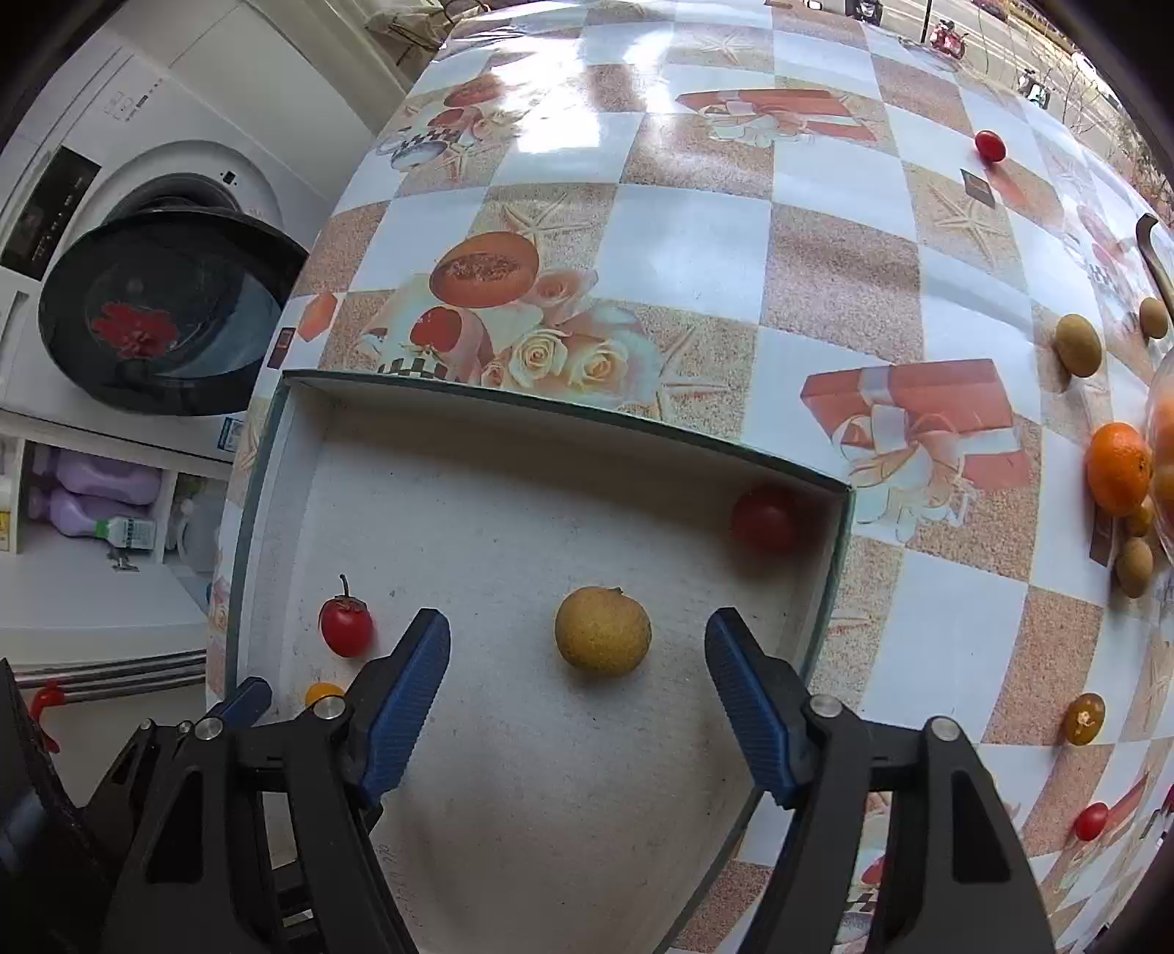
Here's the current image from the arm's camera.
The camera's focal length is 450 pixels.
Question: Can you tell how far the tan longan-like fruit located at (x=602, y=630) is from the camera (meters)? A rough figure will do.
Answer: about 0.12 m

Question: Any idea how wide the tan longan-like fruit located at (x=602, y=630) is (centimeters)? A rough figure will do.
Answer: about 3 cm

